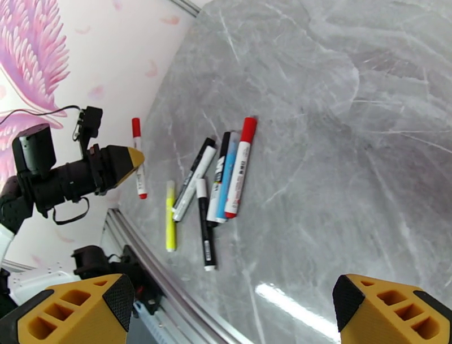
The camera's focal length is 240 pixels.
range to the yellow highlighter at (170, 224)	408 mm
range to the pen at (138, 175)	388 mm
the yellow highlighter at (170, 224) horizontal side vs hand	left
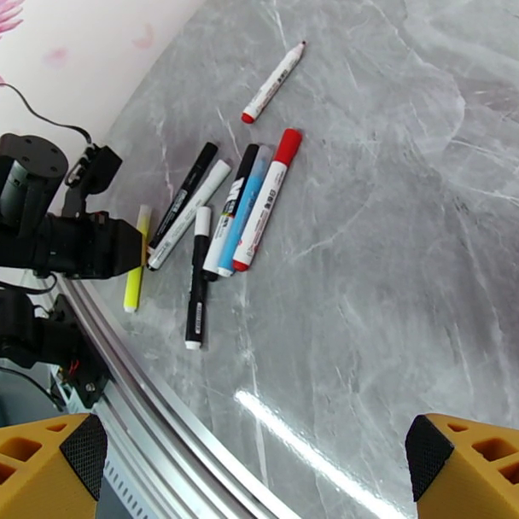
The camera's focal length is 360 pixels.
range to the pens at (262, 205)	326 mm
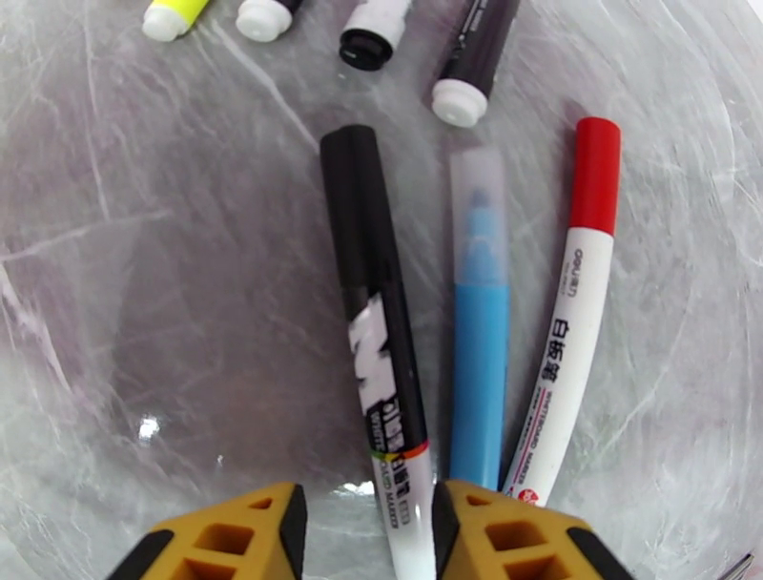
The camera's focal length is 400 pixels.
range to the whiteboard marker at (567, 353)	105 mm
